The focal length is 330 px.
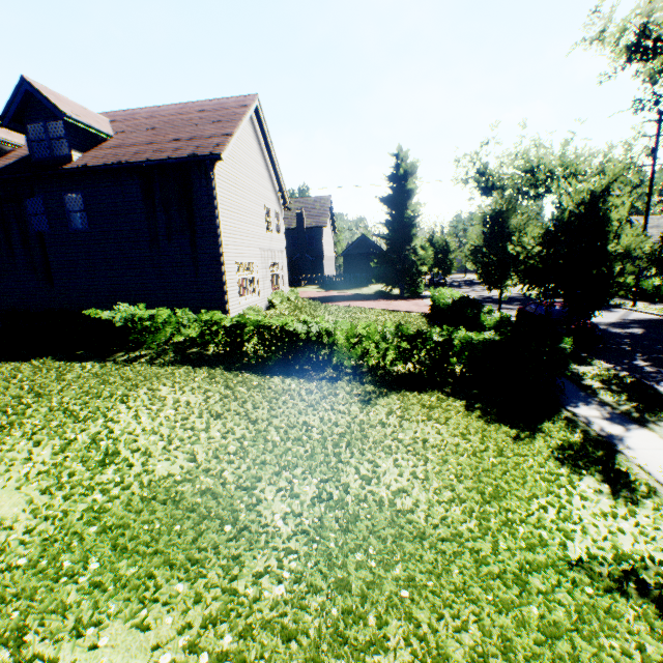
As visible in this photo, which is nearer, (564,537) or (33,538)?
(33,538)

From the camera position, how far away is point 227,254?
47.9ft

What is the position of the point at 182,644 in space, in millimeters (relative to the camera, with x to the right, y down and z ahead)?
(-1325, 2793, 2955)

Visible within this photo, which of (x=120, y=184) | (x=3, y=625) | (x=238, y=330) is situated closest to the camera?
(x=3, y=625)

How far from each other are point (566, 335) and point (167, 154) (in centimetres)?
1719

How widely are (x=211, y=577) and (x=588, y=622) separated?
156 inches

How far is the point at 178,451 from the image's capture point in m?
5.75

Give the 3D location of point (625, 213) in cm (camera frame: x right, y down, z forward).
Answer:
(928, -372, 1048)

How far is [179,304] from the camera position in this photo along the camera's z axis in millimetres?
14977

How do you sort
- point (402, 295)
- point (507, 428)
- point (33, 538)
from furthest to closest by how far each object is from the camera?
1. point (402, 295)
2. point (507, 428)
3. point (33, 538)

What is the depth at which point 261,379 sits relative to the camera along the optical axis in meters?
9.27

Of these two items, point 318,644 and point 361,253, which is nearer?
point 318,644

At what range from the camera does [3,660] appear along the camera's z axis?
2729mm

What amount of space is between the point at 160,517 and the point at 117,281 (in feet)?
46.0

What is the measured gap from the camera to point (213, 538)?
4059mm

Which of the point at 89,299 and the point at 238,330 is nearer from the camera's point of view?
the point at 238,330

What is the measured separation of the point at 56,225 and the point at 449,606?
19.4m

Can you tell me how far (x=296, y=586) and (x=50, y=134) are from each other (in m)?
19.7

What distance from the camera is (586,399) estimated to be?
9047 millimetres

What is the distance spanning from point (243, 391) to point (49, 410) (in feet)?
13.0

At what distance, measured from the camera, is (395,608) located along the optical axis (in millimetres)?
3416

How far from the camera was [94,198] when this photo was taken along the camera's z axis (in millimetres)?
14469

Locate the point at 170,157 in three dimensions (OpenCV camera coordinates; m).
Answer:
(-6.54, -7.04, 13.45)
